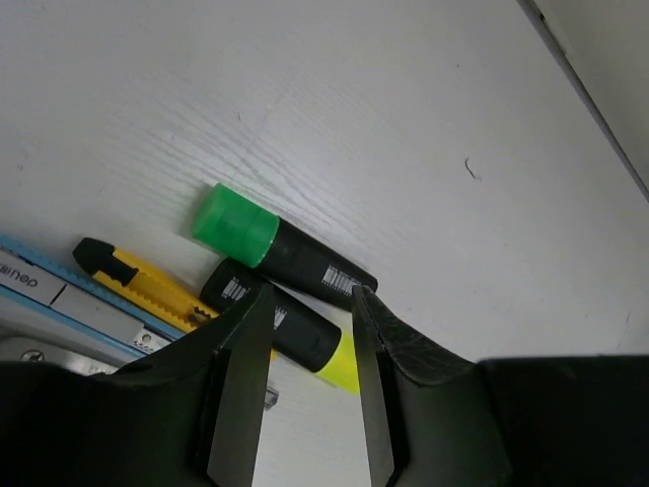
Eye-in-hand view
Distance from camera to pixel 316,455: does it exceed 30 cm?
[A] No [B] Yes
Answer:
A
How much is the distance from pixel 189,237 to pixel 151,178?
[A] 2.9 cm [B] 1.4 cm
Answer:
A
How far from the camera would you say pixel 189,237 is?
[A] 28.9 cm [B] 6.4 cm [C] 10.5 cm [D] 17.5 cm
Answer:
D
